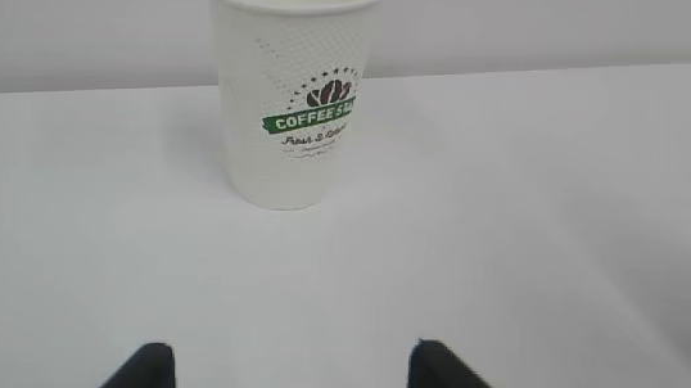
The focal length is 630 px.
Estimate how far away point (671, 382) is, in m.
0.270
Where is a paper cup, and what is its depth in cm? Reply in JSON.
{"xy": [301, 77], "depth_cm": 28.6}
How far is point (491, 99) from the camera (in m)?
0.463
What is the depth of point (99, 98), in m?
0.426
